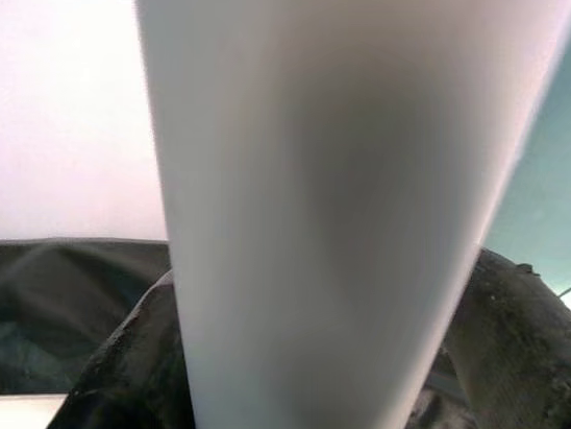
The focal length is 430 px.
<question>Find the distance between the white leg seen at column 344, row 180 and the camera. Measure in inches. Answer in a sentence.</question>
<answer>I'd say 2.0 inches.</answer>
<question>Distance of the white leg seen at column 344, row 180 relative to pixel column 496, row 340? Measure in inches. Tell me briefly.</question>
<answer>Roughly 1.5 inches.</answer>
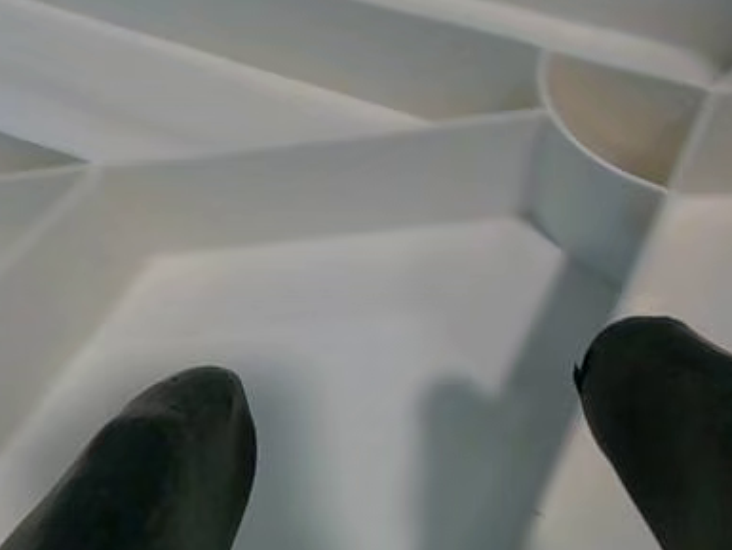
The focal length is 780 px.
<question>Find the distance between the ribbed underside seen at column 312, row 179 and the camera. Measure in inches. Answer in a sentence.</question>
<answer>I'd say 7.1 inches.</answer>
<question>Distance of pixel column 189, row 328 relative to the ribbed underside seen at column 312, row 179? Measure in inches. Tell me briefly.</question>
<answer>Roughly 1.7 inches.</answer>
